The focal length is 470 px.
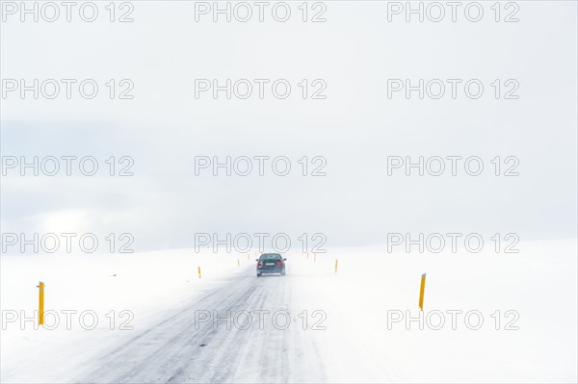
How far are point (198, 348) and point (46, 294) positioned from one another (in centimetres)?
1627

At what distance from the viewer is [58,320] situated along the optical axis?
38.7 feet

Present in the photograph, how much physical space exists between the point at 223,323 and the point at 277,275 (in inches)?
791

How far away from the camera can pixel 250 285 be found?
74.6 ft

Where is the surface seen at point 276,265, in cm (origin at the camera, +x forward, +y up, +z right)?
(3000, -465, -76)

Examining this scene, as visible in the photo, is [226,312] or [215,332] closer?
[215,332]

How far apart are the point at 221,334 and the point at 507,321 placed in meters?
6.79

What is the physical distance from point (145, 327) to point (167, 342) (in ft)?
6.72

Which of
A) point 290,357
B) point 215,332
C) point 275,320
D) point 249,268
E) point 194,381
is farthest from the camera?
point 249,268

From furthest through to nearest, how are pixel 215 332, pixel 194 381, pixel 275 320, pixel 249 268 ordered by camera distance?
1. pixel 249 268
2. pixel 275 320
3. pixel 215 332
4. pixel 194 381

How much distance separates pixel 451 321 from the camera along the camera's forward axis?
36.9 feet

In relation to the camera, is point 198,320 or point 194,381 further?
point 198,320

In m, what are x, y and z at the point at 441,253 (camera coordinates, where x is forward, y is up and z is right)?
(53.94, -7.04, 17.43)

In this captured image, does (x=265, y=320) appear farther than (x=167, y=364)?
Yes

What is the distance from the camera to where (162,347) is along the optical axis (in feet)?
26.9

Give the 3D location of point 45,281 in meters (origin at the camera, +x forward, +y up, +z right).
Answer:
(29.45, -5.58, -15.16)

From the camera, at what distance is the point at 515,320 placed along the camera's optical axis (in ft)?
38.1

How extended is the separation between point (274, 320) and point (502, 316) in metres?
5.97

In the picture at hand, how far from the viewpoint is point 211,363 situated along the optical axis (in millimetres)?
7023

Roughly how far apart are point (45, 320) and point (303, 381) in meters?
8.69

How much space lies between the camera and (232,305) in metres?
14.6

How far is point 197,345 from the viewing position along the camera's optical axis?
27.6ft

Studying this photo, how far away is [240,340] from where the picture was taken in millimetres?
8836
